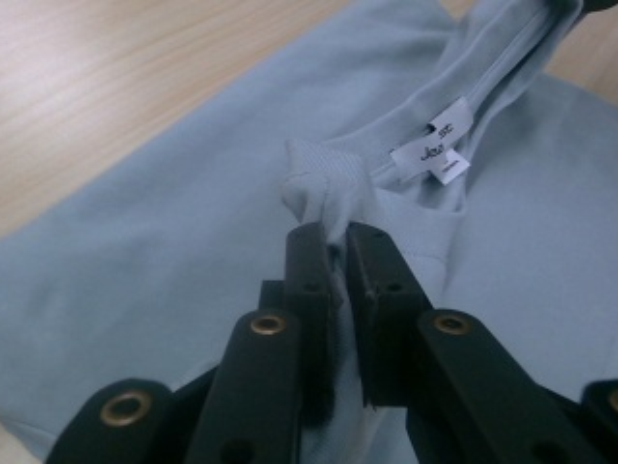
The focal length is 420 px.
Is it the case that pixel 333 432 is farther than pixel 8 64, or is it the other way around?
pixel 8 64

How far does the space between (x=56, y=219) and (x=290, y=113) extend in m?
0.131

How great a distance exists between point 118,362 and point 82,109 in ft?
0.474

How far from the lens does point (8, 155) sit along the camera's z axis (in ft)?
0.658

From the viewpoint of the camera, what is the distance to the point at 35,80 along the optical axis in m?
0.230

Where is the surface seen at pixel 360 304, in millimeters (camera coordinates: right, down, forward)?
(10, 14, 81)

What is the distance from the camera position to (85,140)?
21.2cm

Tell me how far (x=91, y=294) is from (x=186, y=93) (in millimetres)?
130

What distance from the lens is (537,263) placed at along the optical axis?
0.685 feet

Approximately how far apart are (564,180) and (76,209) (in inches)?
10.22

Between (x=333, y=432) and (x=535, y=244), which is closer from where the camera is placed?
(x=333, y=432)

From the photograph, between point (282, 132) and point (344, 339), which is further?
point (282, 132)

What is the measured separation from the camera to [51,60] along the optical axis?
239 mm

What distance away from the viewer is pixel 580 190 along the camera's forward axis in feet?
0.793

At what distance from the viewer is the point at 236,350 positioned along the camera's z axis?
65mm

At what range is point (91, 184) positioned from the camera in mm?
194

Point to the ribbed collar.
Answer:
[394, 140]

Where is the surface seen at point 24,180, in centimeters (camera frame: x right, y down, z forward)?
(-13.6, -2.4, 19.4)
